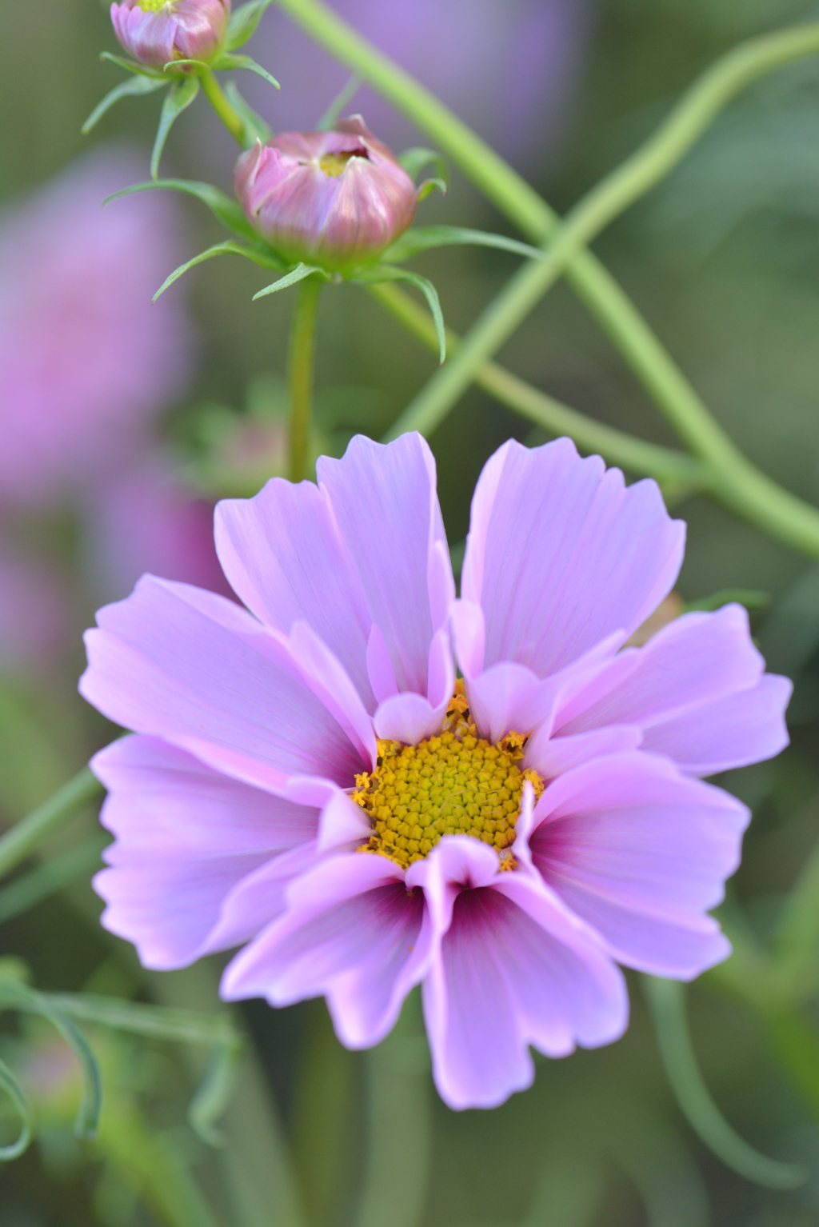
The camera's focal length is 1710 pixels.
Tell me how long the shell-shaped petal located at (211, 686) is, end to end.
~2.9 cm
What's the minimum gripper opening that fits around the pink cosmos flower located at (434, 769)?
~6.3 cm
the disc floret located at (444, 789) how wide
~1.7 cm
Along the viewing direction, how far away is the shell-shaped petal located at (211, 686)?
~16.6 cm
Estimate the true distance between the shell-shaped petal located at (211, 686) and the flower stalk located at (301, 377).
~3.4 cm
